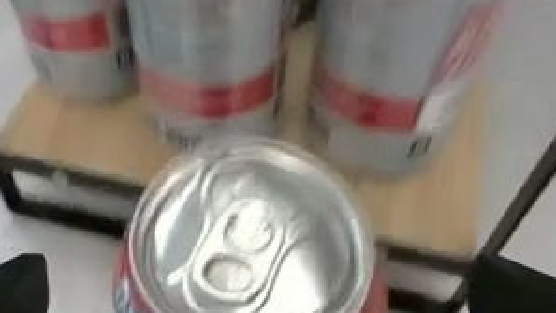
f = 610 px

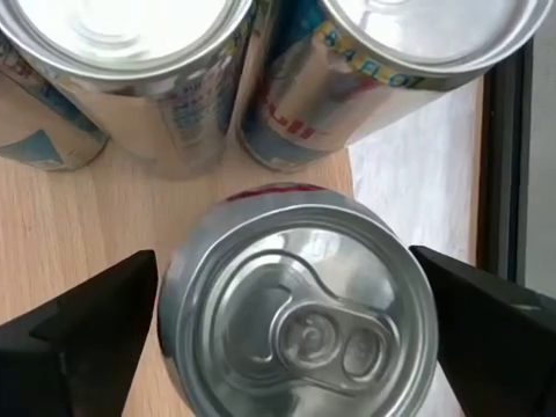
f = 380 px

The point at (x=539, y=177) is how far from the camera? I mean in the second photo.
Relative to the camera, the point at (x=539, y=177) sits at a depth of 0.282 m.
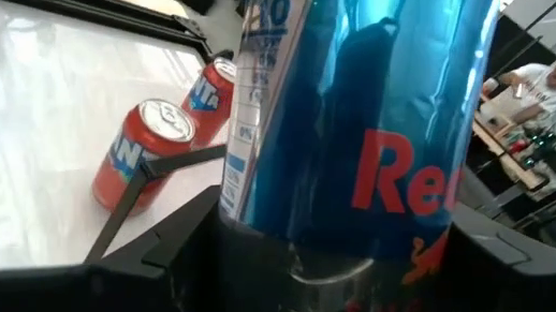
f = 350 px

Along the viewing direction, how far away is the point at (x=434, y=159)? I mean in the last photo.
The camera is separated from the point at (x=434, y=159) by 0.070 m.
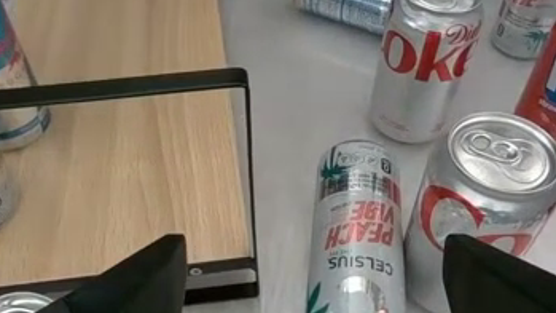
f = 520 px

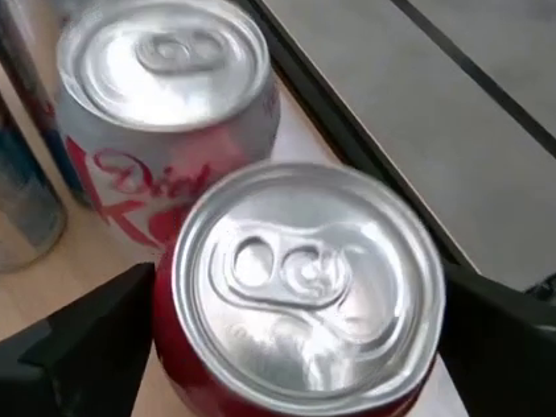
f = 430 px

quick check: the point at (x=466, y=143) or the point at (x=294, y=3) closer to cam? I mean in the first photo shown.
Comparing the point at (x=466, y=143) with the point at (x=294, y=3), the nearer to the camera is the point at (x=294, y=3).
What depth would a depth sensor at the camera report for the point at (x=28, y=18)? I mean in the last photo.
Measured from the camera, the point at (x=28, y=18) is 0.120 m away.
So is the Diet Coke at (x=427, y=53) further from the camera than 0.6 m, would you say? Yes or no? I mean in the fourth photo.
No
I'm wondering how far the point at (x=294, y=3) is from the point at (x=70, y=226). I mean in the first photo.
The direct distance between the point at (x=70, y=226) and the point at (x=294, y=3) works out to 0.148 m.
